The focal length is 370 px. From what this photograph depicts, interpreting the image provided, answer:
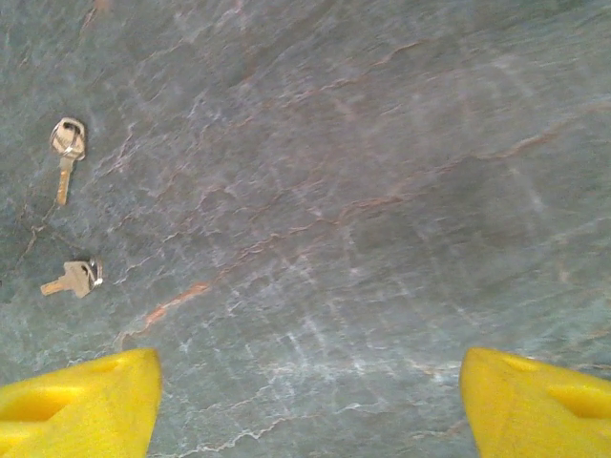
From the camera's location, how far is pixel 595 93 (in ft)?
0.435

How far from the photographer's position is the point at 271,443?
199 mm

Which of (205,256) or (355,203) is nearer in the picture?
(355,203)

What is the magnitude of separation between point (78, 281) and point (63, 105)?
0.353ft

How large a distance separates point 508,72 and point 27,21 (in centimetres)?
26.6

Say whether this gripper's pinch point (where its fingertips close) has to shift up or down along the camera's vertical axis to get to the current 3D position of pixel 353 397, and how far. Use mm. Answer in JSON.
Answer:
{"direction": "down", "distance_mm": 48}

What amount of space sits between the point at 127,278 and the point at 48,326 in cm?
8.4

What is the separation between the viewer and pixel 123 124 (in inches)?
8.14

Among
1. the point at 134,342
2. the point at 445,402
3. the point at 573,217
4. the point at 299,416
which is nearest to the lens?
the point at 573,217

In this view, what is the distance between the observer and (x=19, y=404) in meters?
0.069

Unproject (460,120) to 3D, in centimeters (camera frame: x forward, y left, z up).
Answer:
(14.9, -6.1, 4.2)

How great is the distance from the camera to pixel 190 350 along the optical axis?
210 millimetres

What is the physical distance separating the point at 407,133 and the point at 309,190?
0.050 meters

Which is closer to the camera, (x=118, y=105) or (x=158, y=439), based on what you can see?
(x=118, y=105)

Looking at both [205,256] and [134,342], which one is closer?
[205,256]

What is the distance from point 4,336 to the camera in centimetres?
26.8

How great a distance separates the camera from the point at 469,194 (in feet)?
0.495

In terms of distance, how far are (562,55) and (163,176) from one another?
0.187 metres

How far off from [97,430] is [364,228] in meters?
0.123

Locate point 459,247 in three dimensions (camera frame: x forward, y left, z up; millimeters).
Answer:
(155, -63, -9)

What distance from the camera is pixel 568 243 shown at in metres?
0.141

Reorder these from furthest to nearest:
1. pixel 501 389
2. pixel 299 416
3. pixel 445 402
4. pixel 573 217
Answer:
pixel 299 416 → pixel 445 402 → pixel 573 217 → pixel 501 389

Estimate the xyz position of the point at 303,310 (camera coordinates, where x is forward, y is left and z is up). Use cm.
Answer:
(18.3, 0.3, -4.1)

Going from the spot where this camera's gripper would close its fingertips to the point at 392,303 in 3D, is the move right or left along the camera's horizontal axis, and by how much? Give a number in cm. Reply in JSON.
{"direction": "right", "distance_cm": 3.7}

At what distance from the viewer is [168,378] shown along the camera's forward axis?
0.717ft

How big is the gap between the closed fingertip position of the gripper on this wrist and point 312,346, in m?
0.094

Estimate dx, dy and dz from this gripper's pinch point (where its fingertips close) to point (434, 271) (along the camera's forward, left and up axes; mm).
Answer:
(66, -53, 16)
